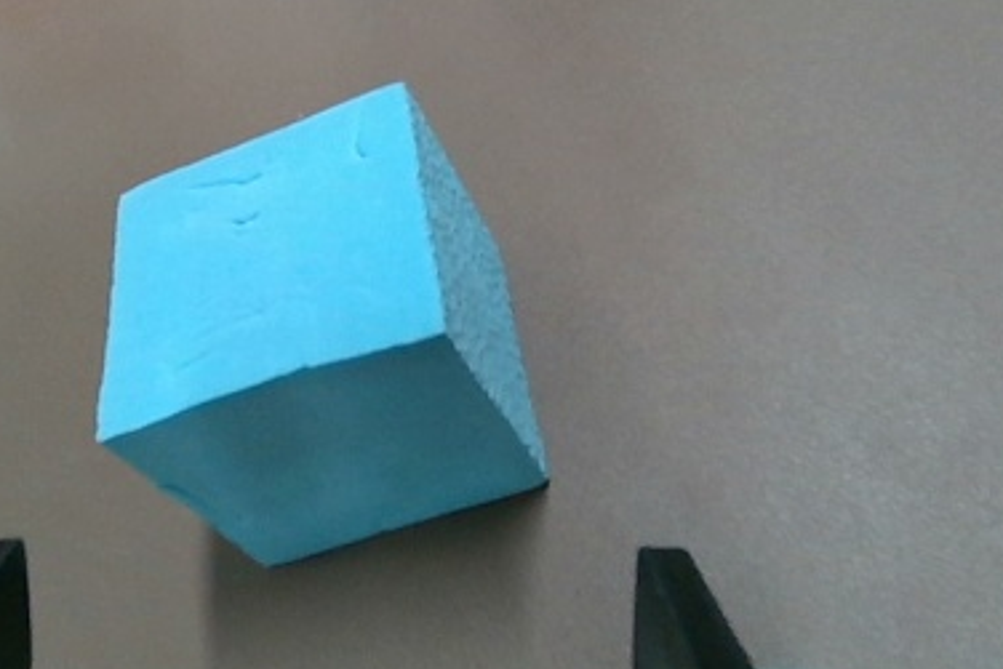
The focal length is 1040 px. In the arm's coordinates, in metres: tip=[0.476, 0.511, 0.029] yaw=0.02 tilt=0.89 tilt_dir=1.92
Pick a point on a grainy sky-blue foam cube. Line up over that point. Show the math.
Grainy sky-blue foam cube: pixel (316, 382)
Where the gripper would land: (431, 640)
Offset right in the image ≈ 0.001 m
Offset up in the image ≈ 0.025 m
Image right, in the arm's axes = (cos(yaw), sin(yaw)) = (cos(0.02), sin(0.02)) = (1.000, 0.020)
Image up, in the arm's axes = (-sin(yaw), cos(yaw)) = (-0.020, 1.000)
Move = offset right * image right + offset up * image up = 0.001 * (1.000, 0.020) + 0.025 * (-0.020, 1.000) = (0.001, 0.025) m
Target = tip + move = (0.476, 0.511) + (0.001, 0.025) = (0.477, 0.536) m
Distance to move = sqrt(0.001^2 + 0.025^2) = 0.025 m
Lined up before moving (within 0.02 m)? 0.025 >= 0.02, so no
